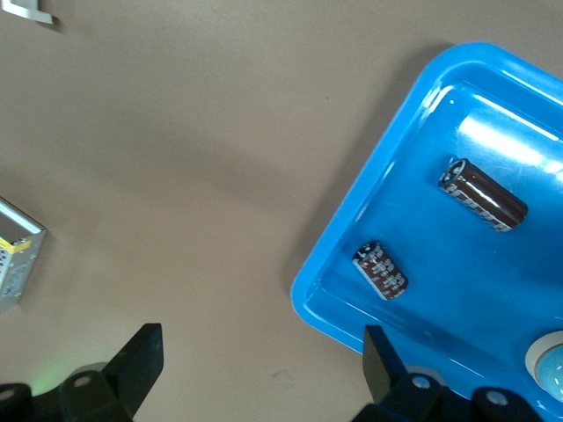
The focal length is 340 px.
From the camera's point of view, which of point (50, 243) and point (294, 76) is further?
point (50, 243)

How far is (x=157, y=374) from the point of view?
146 millimetres

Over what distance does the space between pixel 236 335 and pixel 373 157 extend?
9.65 inches

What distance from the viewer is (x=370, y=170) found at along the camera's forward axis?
0.264 metres

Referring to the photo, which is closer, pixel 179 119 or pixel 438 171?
pixel 438 171

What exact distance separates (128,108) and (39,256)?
0.708ft

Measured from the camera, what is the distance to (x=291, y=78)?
283 millimetres

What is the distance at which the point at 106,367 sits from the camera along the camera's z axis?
11.6 centimetres

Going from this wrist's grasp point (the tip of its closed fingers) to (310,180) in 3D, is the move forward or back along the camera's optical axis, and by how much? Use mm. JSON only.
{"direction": "forward", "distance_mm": 143}

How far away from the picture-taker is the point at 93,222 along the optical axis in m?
0.363

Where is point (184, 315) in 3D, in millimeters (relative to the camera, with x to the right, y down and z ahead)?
(-112, 113, 381)

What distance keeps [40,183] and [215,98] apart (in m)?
0.219

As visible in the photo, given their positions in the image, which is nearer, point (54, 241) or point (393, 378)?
point (393, 378)

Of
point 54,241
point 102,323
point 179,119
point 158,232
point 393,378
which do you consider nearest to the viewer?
point 393,378

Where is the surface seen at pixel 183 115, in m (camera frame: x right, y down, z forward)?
(-0.092, -0.090, 0.309)

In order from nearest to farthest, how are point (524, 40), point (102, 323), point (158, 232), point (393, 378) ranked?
1. point (393, 378)
2. point (524, 40)
3. point (158, 232)
4. point (102, 323)

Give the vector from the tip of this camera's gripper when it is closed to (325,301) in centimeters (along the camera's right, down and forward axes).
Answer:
(4.9, 2.1, 16.3)

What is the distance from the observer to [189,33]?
0.285 meters

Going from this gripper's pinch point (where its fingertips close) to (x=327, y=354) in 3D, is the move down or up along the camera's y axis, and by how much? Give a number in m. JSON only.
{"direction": "down", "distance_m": 0.088}

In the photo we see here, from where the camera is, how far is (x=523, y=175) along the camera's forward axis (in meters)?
0.273

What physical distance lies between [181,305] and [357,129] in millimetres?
263

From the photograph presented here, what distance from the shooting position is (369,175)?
0.265 metres

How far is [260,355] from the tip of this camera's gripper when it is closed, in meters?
0.237

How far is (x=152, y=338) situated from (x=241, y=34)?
0.800 feet

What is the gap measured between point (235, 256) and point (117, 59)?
0.211 m

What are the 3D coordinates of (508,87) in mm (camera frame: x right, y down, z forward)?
(157, -89, 237)

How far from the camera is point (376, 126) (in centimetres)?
28.3
